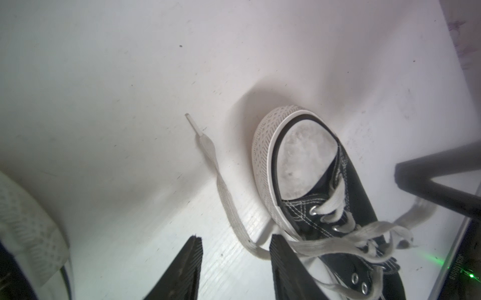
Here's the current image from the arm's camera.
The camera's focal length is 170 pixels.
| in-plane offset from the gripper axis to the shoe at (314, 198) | 5.7 centimeters right / 0.1 centimeters up |
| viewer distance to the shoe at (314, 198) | 12.4 centimeters |
